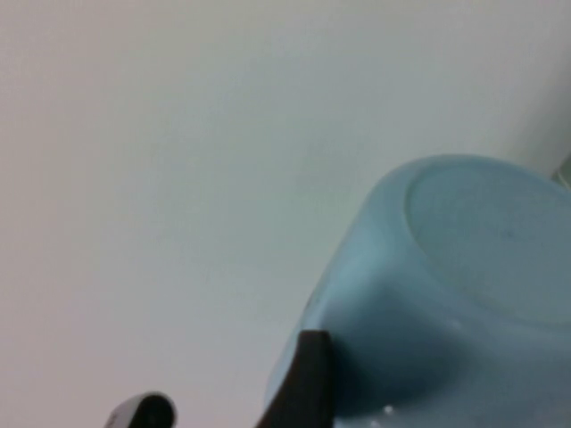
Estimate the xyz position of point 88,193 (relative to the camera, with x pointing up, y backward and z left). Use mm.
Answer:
(23, -441, 154)

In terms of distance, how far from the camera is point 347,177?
0.451 meters

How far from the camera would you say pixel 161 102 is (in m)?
0.391

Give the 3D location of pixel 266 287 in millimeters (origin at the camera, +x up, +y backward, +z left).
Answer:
(-66, -528, 12)

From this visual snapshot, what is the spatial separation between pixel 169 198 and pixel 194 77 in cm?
11.1

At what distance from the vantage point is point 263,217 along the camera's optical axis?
0.464 m

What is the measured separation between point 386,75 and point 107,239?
0.884 feet

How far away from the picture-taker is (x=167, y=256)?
1.594ft

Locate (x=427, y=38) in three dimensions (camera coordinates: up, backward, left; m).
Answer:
(0.122, -0.363, -0.100)

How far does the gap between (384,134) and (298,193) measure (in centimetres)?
8.4

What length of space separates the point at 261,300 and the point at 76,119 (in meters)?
0.246

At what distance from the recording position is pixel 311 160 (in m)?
0.429

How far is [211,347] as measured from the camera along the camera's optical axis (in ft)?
1.901

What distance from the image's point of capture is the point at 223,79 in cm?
37.6

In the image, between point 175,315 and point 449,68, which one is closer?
point 449,68

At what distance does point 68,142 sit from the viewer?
414 mm

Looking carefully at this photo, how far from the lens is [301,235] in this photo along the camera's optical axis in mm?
489

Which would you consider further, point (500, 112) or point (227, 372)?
point (227, 372)

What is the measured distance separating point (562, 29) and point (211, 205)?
289 mm

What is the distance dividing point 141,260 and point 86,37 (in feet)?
0.657
